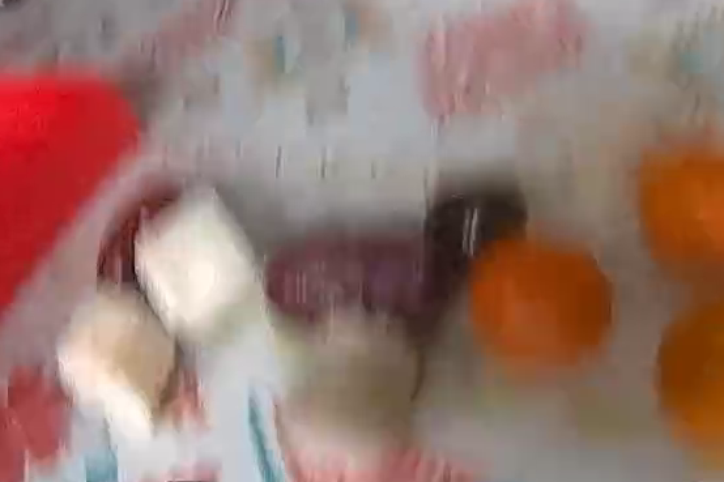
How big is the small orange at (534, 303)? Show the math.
True size ≈ 3.4 cm
Endpoints: (469, 303), (612, 303)
Apparent size = 612 − 469 = 143 px
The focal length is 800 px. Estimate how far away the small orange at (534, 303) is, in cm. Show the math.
Depth = focal length × true size / apparent size = 800 × 3.4 / 143 = 19.0 cm
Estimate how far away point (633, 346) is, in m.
0.199
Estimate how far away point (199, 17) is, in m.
0.400
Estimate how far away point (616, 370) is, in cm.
19.6
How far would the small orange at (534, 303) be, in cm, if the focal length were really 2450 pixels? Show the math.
Depth = focal length × true size / apparent size = 2450 × 3.4 / 143 = 58.3 cm
